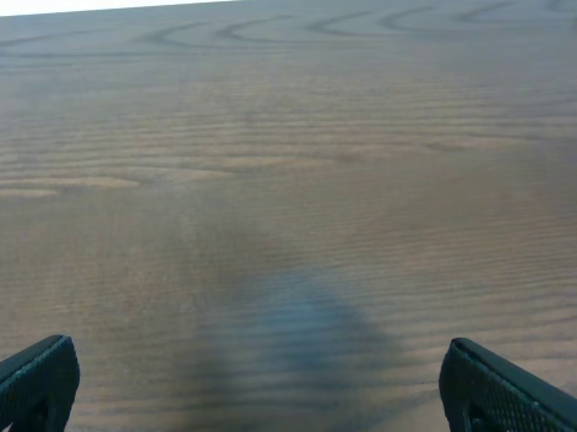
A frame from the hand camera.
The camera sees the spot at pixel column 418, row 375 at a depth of 21.8 centimetres.
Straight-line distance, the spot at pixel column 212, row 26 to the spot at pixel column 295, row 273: 37.1 centimetres.
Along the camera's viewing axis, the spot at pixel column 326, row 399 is 20.5 centimetres out.
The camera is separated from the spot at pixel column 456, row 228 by 28.9 centimetres.
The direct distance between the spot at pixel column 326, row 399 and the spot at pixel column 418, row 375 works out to 5.2 centimetres.
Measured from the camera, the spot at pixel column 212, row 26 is 48.7 centimetres away.
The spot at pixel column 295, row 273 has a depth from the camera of 25.5 centimetres.
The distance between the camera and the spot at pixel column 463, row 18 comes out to 52.8 centimetres.
